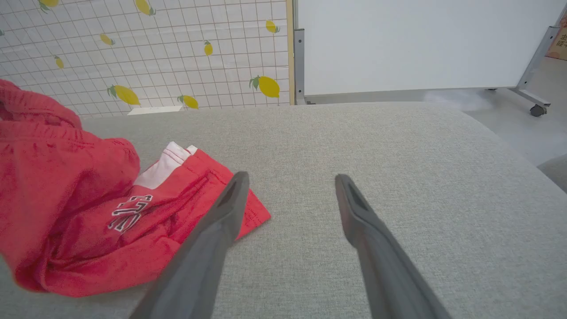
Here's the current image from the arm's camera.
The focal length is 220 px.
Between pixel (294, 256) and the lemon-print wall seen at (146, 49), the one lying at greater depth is the lemon-print wall seen at (146, 49).
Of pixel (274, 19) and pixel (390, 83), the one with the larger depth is pixel (390, 83).
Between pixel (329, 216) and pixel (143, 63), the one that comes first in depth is pixel (329, 216).
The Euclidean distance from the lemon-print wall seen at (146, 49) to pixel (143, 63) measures 5.6 cm.
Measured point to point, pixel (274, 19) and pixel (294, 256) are 76.9 cm apart.
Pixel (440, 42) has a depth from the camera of 93.4 cm.
